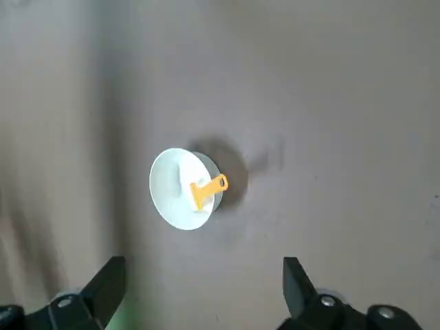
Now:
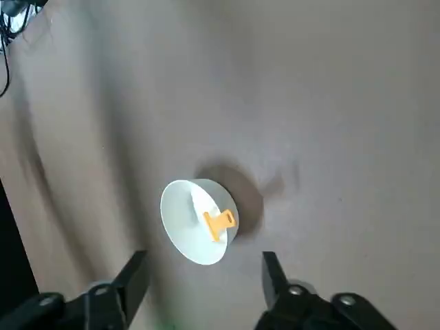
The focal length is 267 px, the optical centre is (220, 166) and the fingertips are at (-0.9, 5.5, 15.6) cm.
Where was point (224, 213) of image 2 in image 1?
[217, 178]
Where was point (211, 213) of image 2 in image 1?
[198, 183]
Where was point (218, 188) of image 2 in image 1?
[208, 160]
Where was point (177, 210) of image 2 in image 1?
[164, 180]
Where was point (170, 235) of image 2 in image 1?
[155, 202]
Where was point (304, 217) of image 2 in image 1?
[283, 192]
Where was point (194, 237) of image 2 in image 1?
[176, 207]
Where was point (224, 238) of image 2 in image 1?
[208, 207]
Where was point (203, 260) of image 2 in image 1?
[185, 226]
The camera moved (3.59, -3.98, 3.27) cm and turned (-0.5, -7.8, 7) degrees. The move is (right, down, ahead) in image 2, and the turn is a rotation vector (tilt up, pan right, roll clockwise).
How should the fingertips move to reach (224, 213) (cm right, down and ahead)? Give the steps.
Match in image 1: (217, 178)
Lens distortion: small
Without the rotation = (217, 178) rotated by (0.5, 7.8, -7) degrees = (255, 174)
Disparity in y = 174 - 213 = -39 px
Pixels from centre = 174 - 166 = 8 px
Depth = (focal length * move down - pixels from centre * move ahead) / disparity = (267 * (-3.98) - 8 * 3.27) / (-39) = (-1062.66 - 26.16) / (-39) = -1088.82 / (-39) = 27.9 cm
Right of the camera = (x - centre x) * depth / focal length = (224 - 220) * 27.9 / 267 = 0.4 cm
Down from the camera = (y - centre y) * depth / focal length = (213 - 166) * 27.9 / 267 = 4.9 cm
Offset = (right, down, depth) - fingertips = (0.4, 4.9, 27.9) - (-0.9, 5.5, 15.6) = (1.3, -0.6, 12.3) cm
Would the fingertips close on that exact spot? no
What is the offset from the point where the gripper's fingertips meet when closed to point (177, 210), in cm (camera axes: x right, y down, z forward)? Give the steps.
Match in image 1: (164, 180)
Lens distortion: small
Without the rotation = (164, 180) rotated by (0.5, 7.8, -7) degrees = (203, 182)
Disparity in y = 182 - 210 = -28 px
Pixels from centre = 182 - 166 = 16 px
Depth = (focal length * move down - pixels from centre * move ahead) / disparity = (267 * (-3.98) - 16 * 3.27) / (-28) = (-1062.66 - 52.32) / (-28) = -1114.98 / (-28) = 39.8 cm
Right of the camera = (x - centre x) * depth / focal length = (177 - 220) * 39.8 / 267 = -6.4 cm
Down from the camera = (y - centre y) * depth / focal length = (210 - 166) * 39.8 / 267 = 6.6 cm
Offset = (right, down, depth) - fingertips = (-6.4, 6.6, 39.8) - (-0.9, 5.5, 15.6) = (-5.5, 1.1, 24.2) cm
Would the fingertips close on that exact spot? no
